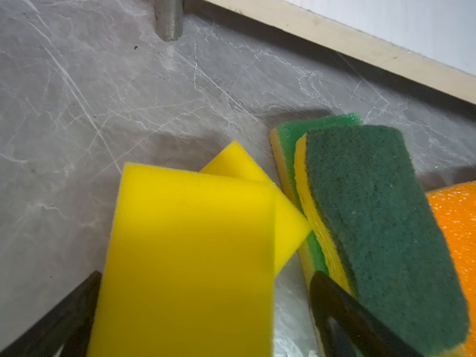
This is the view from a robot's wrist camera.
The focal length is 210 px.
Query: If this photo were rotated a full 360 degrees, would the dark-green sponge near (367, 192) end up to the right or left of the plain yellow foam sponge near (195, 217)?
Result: Right
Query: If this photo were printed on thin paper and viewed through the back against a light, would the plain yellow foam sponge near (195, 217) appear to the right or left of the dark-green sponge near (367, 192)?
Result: Right
